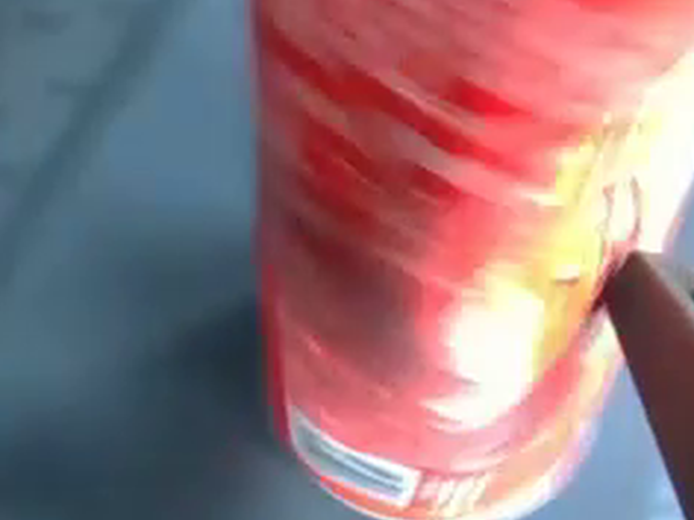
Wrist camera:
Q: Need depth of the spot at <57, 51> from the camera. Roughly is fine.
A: The depth is 20 cm.
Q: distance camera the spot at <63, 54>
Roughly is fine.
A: 20 cm, roughly.
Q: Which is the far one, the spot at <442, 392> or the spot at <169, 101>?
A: Farther: the spot at <169, 101>
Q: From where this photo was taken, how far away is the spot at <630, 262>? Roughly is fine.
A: The camera is 12 cm from the spot at <630, 262>.
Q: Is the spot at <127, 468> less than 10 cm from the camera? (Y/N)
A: N
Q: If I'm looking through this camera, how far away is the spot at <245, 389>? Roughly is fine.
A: About 21 cm.
